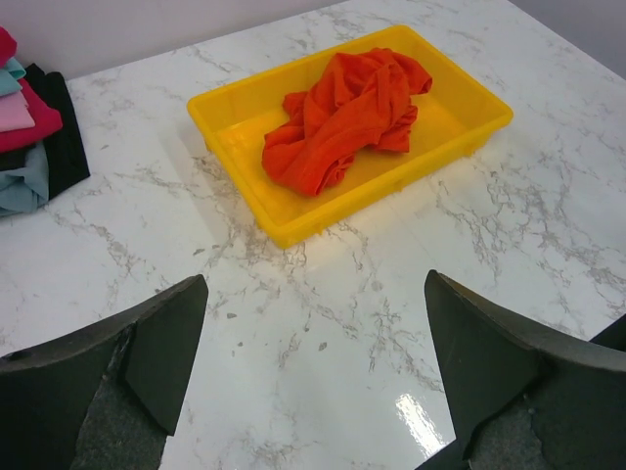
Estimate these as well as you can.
Q1. Estimate how far the orange cloth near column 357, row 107 sits to the left or right of the gripper tips.
[A] left: 5.1 cm
[B] right: 5.1 cm
A1. B

Q2. Given the gripper's current pointing direction, how far ahead of the fingertips is the orange cloth?
[A] 34.6 cm
[B] 21.2 cm
A2. A

